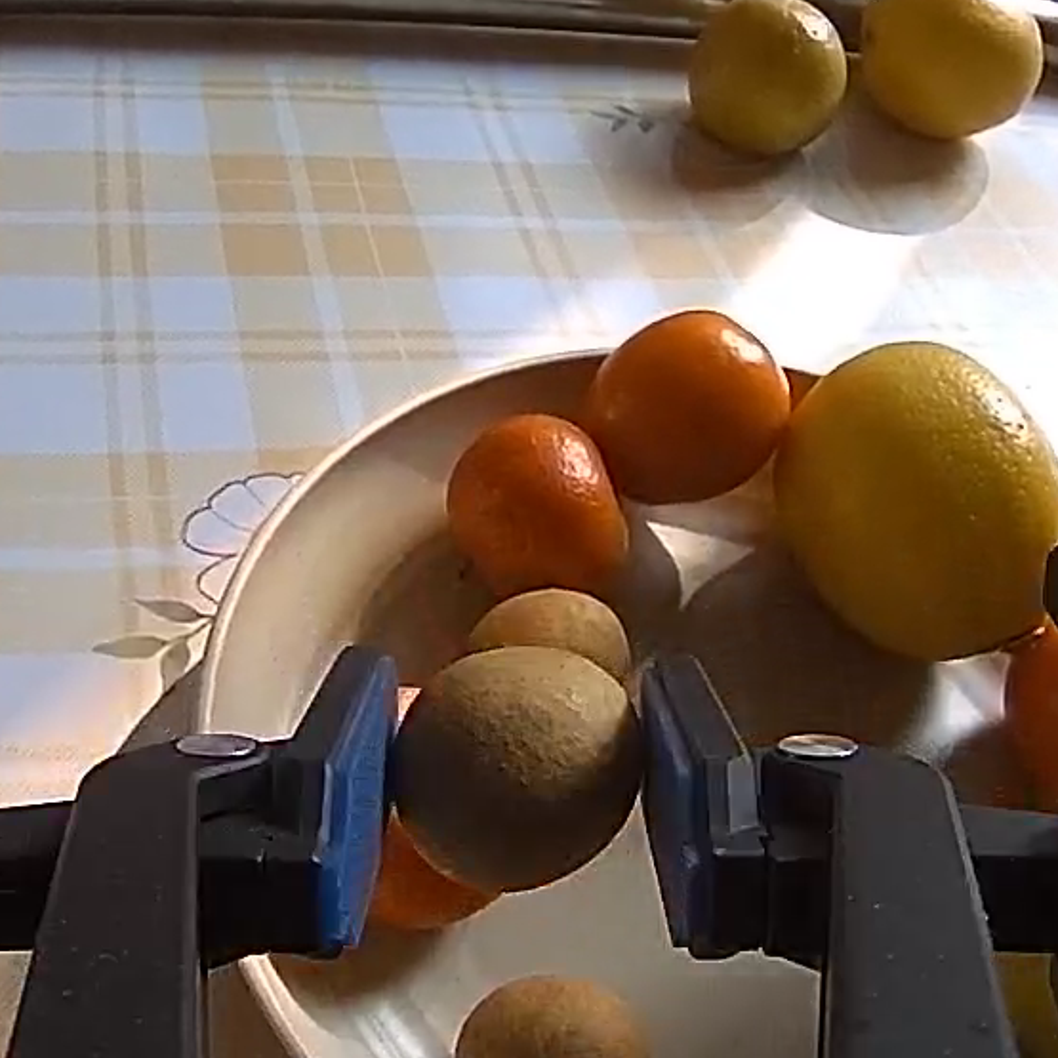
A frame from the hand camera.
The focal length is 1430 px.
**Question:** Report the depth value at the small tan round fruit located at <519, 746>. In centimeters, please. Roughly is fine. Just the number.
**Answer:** 13

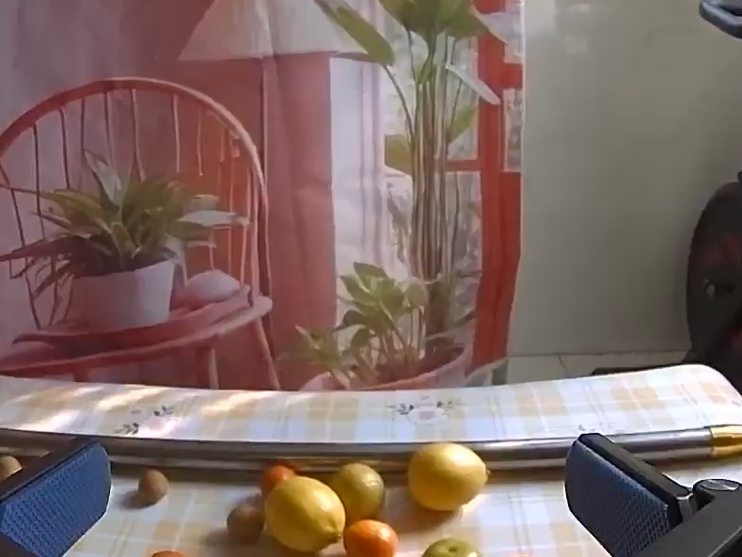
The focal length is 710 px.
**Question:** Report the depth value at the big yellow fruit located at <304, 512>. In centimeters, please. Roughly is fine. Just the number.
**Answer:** 49

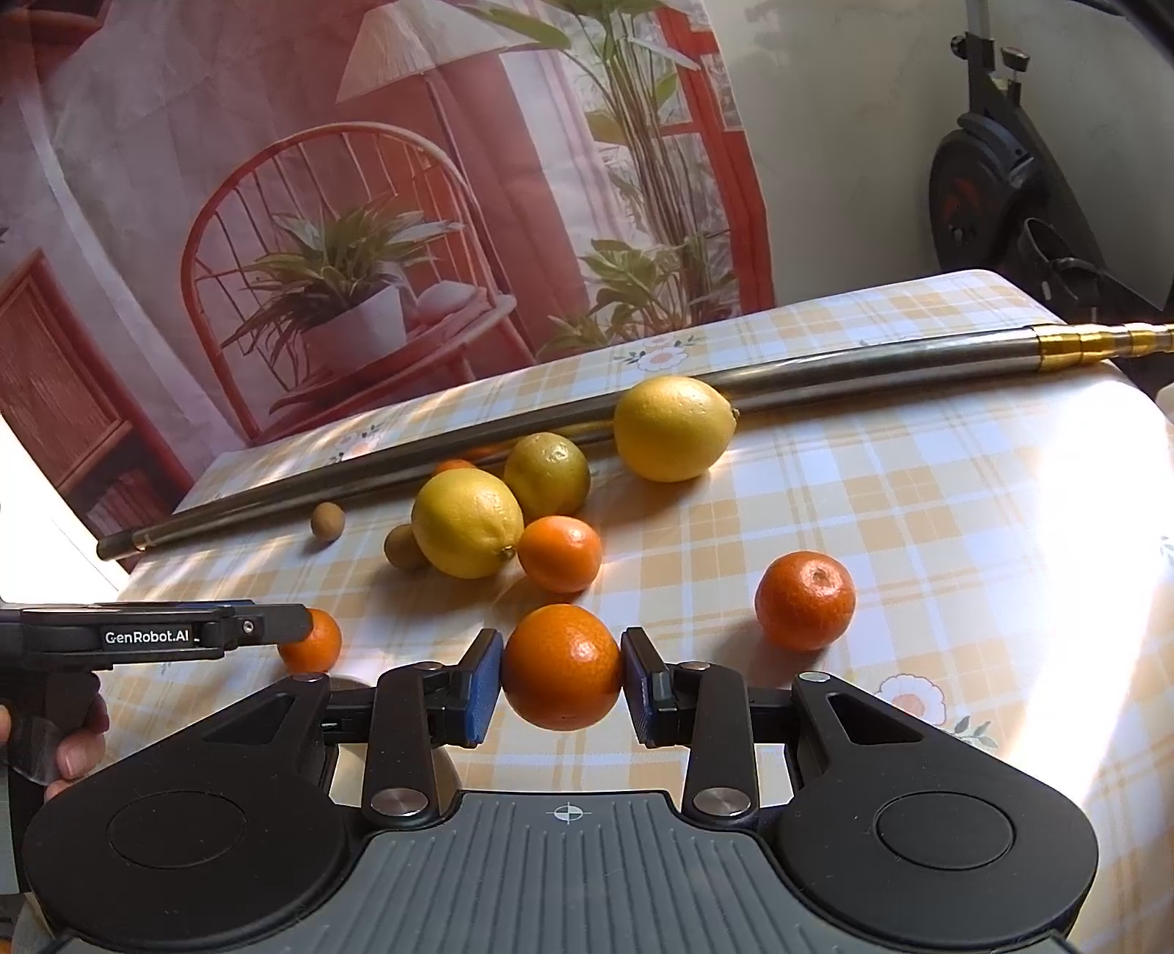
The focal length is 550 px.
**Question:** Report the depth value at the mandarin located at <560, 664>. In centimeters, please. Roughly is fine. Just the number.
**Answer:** 13

